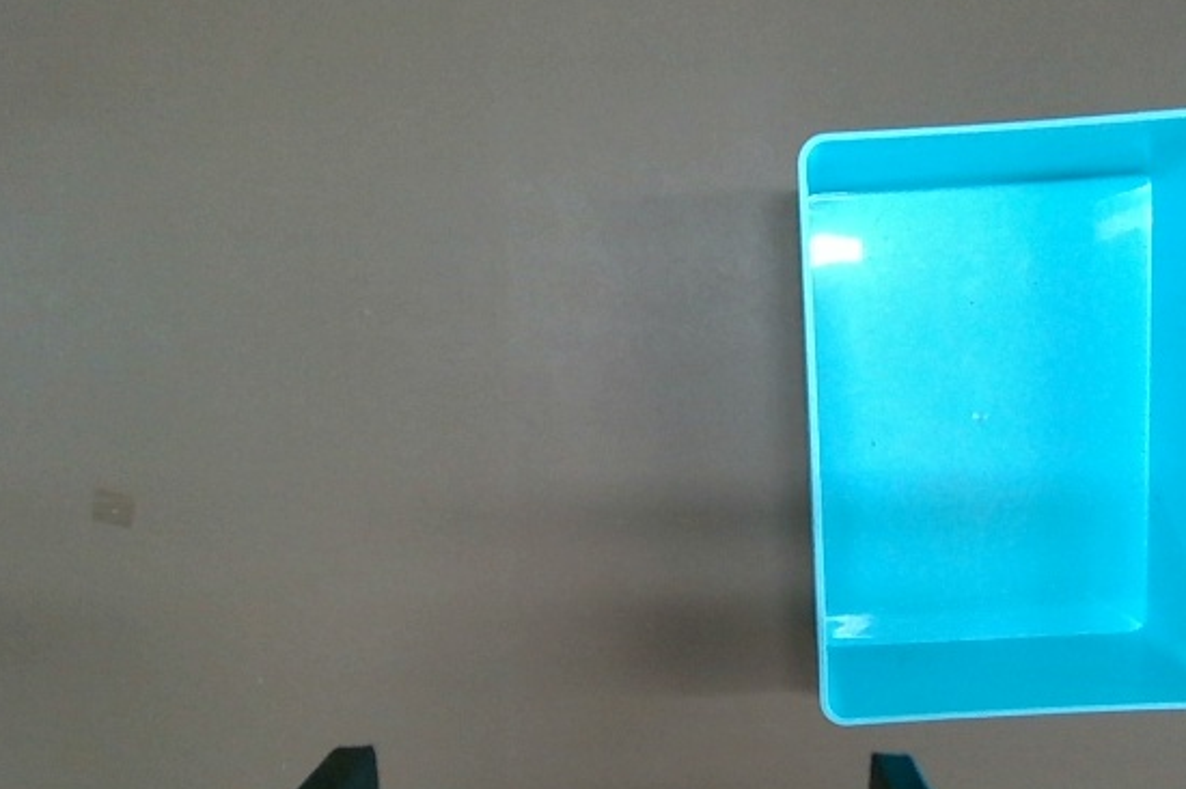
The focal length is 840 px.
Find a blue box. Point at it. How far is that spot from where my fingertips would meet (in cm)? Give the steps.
Where the fingertips would meet: pixel (631, 775), depth ~ 16.4 cm
Blue box: pixel (1038, 296), depth ~ 52.8 cm
Forward = object depth - fingertip depth = 52.8 - 16.4 = 36.4 cm
Right of the fingertips ~ 23.4 cm
Down from the fingertips ~ -17.1 cm
Distance = sqrt(forward**2 + right**2 + down**2) = sqrt(36.4**2 + 23.4**2 + (-17.1)**2) = 46.5 cm
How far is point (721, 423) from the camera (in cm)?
54.8
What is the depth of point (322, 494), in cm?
56.4
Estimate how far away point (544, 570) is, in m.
0.565
